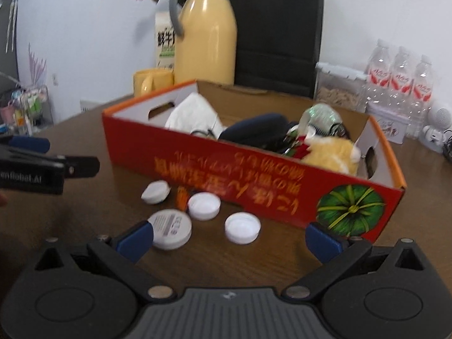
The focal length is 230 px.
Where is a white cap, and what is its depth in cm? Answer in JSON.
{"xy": [242, 227], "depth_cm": 19.5}
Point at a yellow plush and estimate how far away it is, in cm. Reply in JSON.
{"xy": [337, 154], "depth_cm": 22.4}
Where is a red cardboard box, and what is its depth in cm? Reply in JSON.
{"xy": [276, 187], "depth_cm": 19.4}
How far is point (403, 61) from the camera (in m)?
0.420
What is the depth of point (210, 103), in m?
0.435
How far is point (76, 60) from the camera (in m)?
1.005
